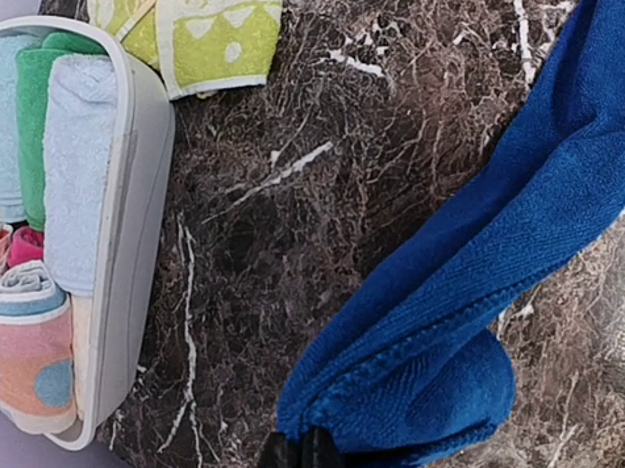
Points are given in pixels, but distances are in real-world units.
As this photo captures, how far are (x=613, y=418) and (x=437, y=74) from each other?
24.1cm

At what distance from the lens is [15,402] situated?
295 millimetres

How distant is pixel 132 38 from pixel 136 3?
0.029 meters

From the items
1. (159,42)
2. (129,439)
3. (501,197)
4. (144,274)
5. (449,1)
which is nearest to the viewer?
(501,197)

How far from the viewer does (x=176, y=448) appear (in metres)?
0.373

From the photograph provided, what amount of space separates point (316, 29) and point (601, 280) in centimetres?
23.6

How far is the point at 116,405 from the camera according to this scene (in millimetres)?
349

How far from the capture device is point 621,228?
21.5 centimetres

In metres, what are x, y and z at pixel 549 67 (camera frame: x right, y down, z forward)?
(0.135, -0.092, 0.219)

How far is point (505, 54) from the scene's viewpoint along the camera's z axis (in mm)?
231

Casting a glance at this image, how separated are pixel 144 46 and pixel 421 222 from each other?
0.241m

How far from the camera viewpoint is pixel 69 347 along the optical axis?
30.8cm

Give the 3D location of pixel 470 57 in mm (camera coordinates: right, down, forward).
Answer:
(94, -102, 239)

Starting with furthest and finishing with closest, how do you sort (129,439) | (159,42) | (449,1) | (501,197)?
(129,439)
(159,42)
(449,1)
(501,197)

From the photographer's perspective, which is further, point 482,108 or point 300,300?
point 300,300

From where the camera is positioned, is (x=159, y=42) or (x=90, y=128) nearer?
(x=90, y=128)

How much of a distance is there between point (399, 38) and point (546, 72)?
92mm

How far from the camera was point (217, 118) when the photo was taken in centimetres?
31.4

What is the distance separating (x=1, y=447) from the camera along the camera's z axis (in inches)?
16.06

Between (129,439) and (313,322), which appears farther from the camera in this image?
(129,439)

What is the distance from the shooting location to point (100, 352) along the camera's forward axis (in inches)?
11.36

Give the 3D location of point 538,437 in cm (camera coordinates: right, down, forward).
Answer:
(14.5, 13.1, 24.5)

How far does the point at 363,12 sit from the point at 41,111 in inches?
9.60
